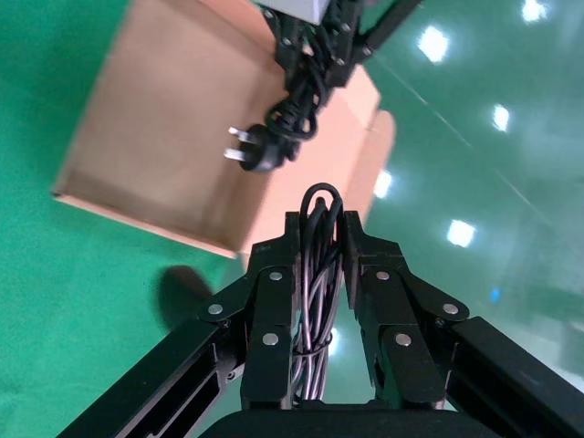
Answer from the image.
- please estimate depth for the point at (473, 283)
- Roughly 82.8 centimeters from the viewpoint.
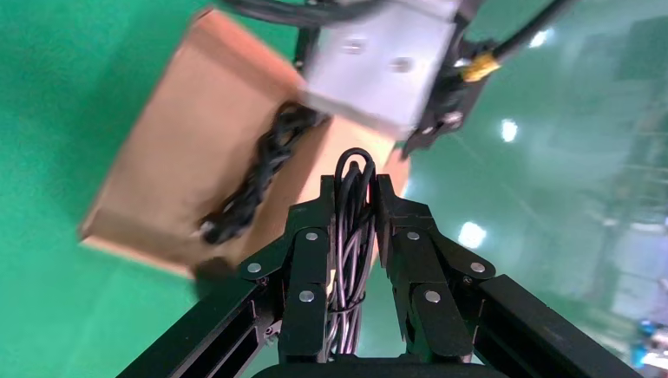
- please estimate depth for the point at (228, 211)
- Roughly 42.9 centimeters from the viewpoint.
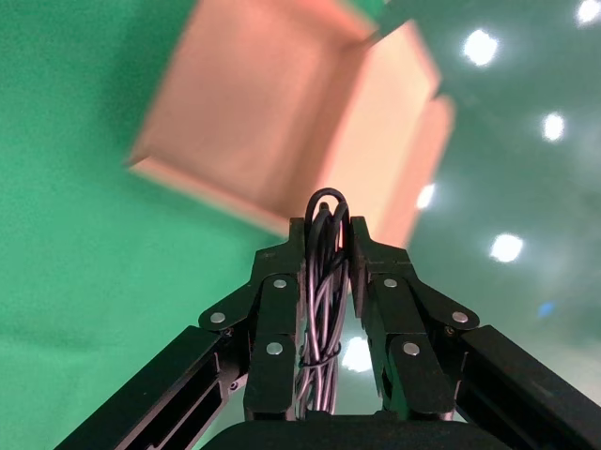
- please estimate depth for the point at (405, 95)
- Roughly 51.1 centimeters from the viewpoint.
